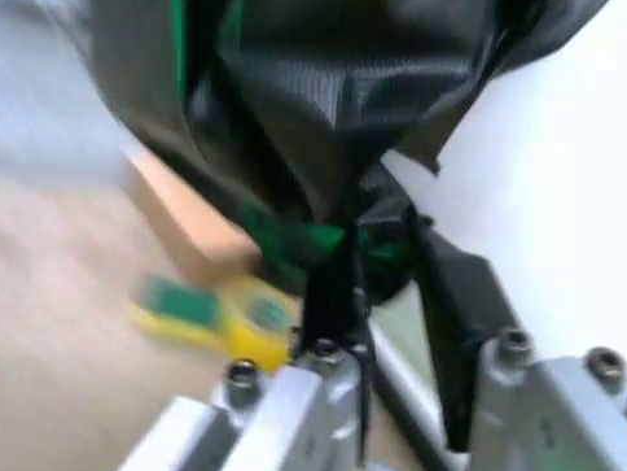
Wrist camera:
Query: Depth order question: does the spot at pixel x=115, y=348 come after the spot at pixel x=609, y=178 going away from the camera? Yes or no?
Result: Yes
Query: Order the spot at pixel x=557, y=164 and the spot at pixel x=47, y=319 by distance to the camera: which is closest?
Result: The spot at pixel x=557, y=164
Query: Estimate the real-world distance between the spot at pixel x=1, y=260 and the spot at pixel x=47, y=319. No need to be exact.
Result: 5 in
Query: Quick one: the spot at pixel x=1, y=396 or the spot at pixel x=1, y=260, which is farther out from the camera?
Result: The spot at pixel x=1, y=260
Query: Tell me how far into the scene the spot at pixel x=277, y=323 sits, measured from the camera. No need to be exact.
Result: 26 in
